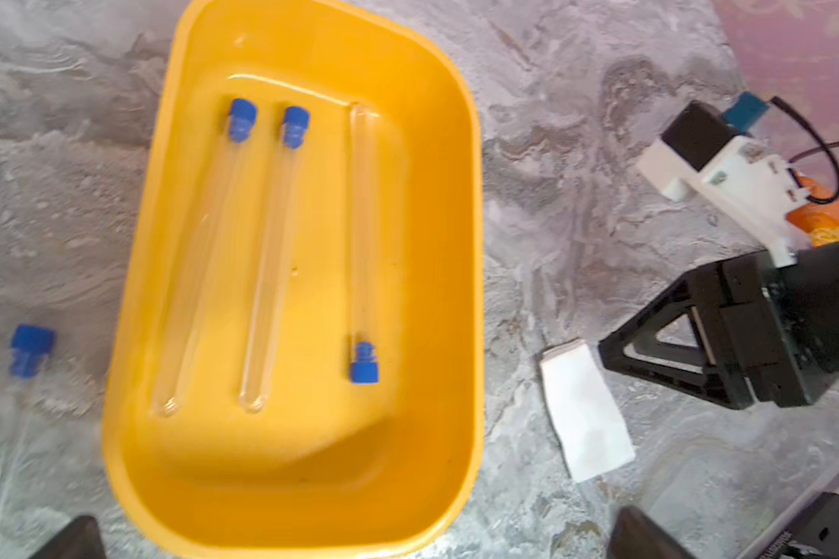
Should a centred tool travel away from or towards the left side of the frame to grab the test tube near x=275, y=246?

Towards.

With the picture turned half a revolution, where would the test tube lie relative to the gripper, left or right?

Right.

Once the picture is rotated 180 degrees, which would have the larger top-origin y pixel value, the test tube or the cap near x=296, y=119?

The cap.

